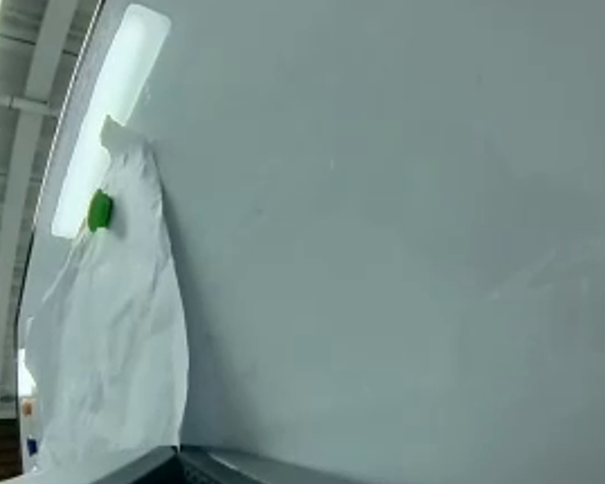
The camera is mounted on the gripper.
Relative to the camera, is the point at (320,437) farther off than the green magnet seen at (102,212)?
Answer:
no
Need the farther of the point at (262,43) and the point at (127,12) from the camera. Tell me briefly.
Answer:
I'd go with the point at (127,12).
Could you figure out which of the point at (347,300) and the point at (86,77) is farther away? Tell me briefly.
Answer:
Probably the point at (86,77).
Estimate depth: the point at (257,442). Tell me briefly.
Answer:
0.091 meters.
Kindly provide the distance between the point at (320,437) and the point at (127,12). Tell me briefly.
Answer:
0.334 meters
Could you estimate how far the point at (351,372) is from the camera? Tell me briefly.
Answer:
Depth: 0.077 meters.
